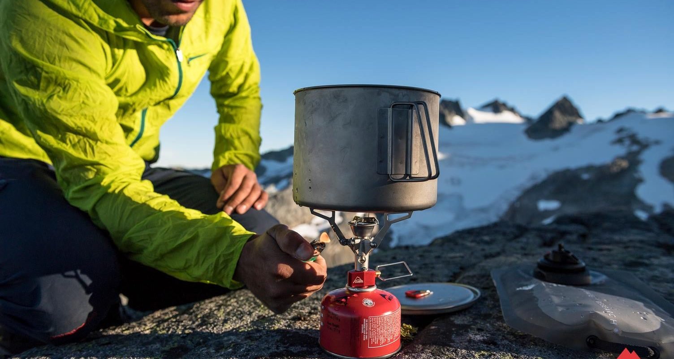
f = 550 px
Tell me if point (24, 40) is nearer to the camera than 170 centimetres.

Yes.

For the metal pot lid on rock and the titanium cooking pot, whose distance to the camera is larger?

metal pot lid on rock

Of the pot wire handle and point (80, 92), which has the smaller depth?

pot wire handle

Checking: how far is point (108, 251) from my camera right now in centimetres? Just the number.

76.5

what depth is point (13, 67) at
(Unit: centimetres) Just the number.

72.0

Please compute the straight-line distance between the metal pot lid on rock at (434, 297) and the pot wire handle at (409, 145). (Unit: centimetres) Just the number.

31.9

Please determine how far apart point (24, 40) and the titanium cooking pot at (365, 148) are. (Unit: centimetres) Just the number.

48.0

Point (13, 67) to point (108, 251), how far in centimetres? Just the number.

27.4

